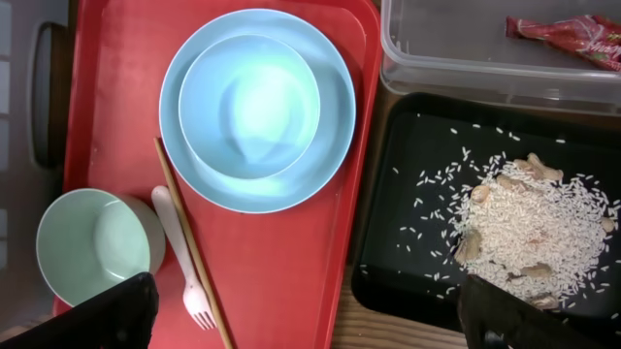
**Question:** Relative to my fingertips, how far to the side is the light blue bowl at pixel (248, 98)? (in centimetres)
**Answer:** left: 5.8 cm

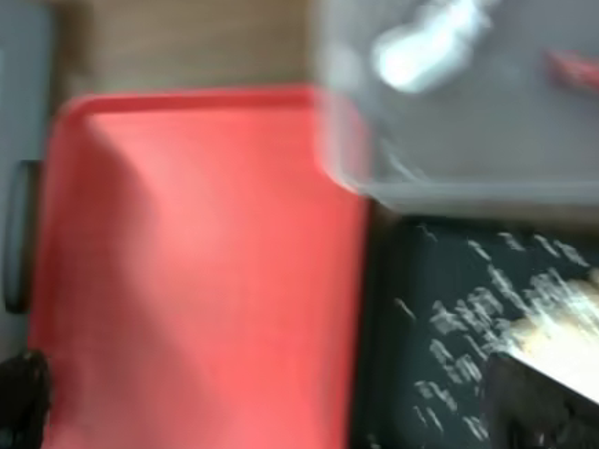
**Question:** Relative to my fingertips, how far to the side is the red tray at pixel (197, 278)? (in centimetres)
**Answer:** left: 5.8 cm

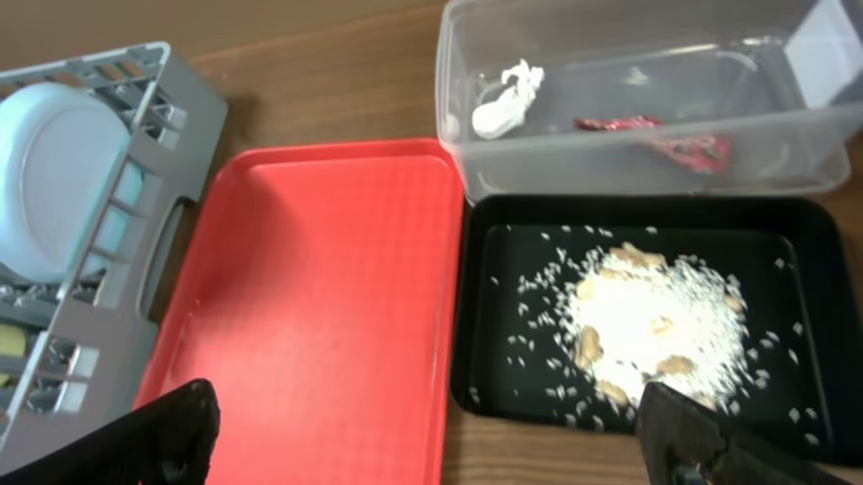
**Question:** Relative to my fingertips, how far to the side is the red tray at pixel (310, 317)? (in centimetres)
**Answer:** left: 11.4 cm

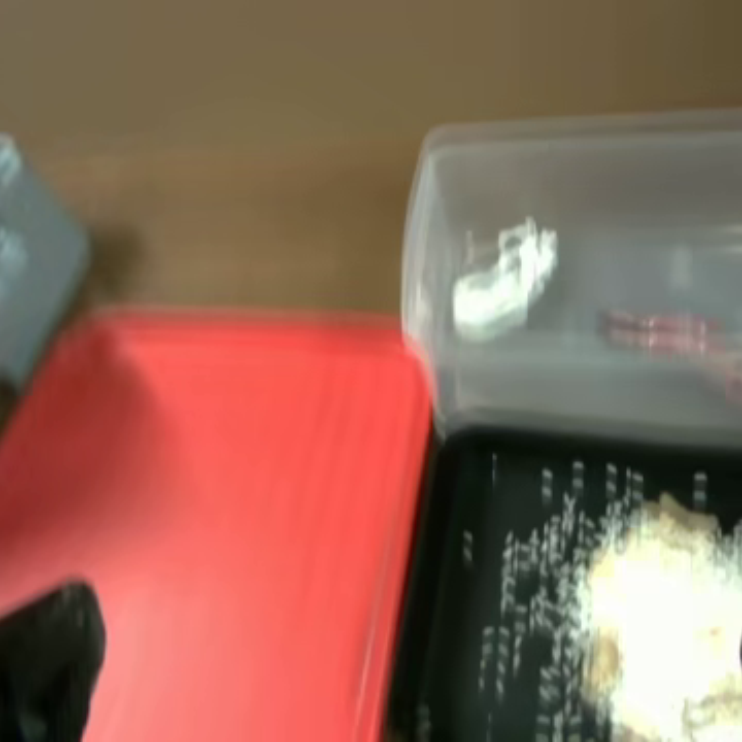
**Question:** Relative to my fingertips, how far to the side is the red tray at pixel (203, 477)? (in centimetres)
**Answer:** left: 14.7 cm

